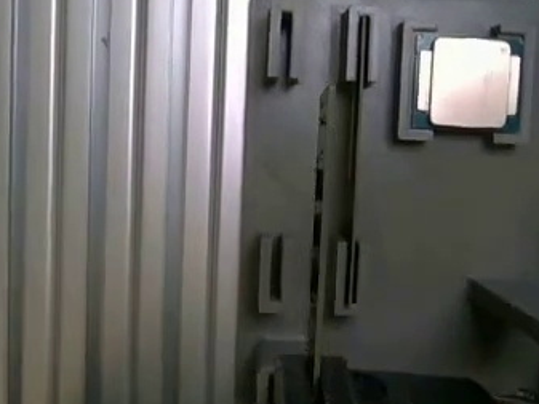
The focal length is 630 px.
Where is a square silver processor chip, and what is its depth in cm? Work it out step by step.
Pixel: (471, 77)
Edge pixels: (418, 80), (517, 86)
Apparent size = √((517 - 418)² + (86 - 80)²) = 99 px
Real size ≈ 4.8 cm
Distance = focal length · real size / apparent size = 630 · 4.8 / 99 = 30.5 cm
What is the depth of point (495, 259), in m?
0.319
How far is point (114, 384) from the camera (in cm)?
32.4
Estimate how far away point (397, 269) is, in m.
0.318
